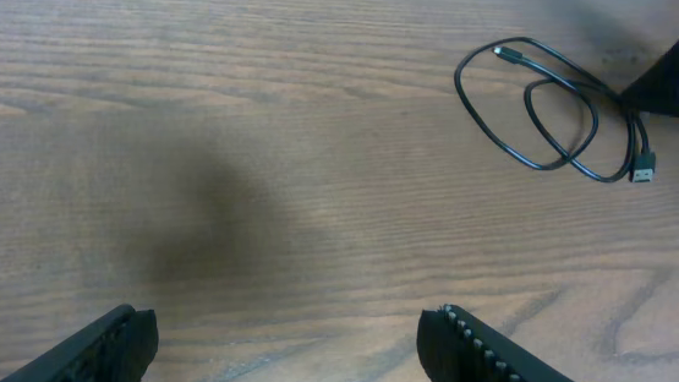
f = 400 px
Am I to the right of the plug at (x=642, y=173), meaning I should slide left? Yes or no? No
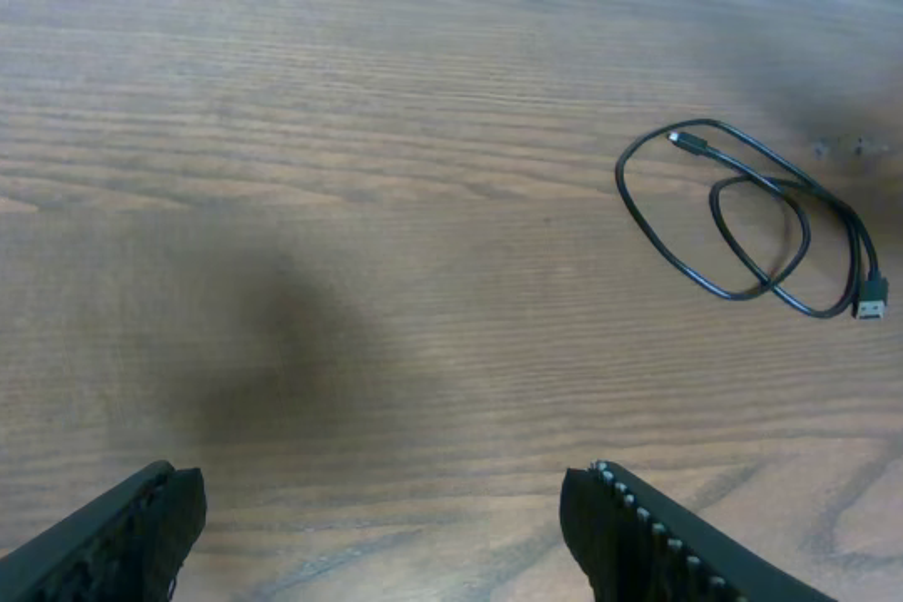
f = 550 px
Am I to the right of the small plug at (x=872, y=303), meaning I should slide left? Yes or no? No
